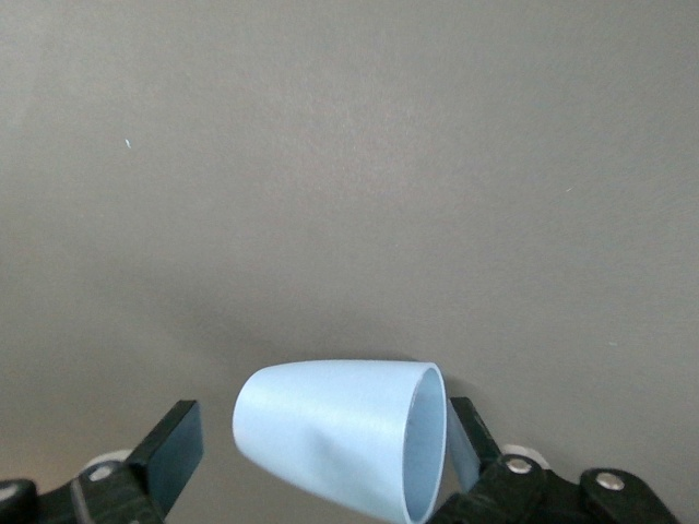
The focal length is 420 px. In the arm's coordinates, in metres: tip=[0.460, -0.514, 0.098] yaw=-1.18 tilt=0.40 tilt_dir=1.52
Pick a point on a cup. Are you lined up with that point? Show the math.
Cup: pixel (327, 431)
Going straight down, the gripper lands at: (361, 402)
Offset right in the picture ~ -0.016 m
Offset up in the picture ~ -0.014 m
Picture right, in the arm's axes = (cos(yaw), sin(yaw)) = (cos(-1.18), sin(-1.18)) = (0.381, -0.925)
Picture up, in the arm's axes = (-sin(yaw), cos(yaw)) = (0.925, 0.381)
Move = offset right * picture right + offset up * picture up = -0.016 * (0.381, -0.925) + (-0.014) * (0.925, 0.381) = (-0.019, 0.009) m
Target = tip + move = (0.460, -0.514) + (-0.019, 0.009) = (0.441, -0.505) m
Length of the move = sqrt((-0.019)**2 + 0.009**2) = 0.021 m
Lined up (within 0.02 m)? 0.021 >= 0.02, so no
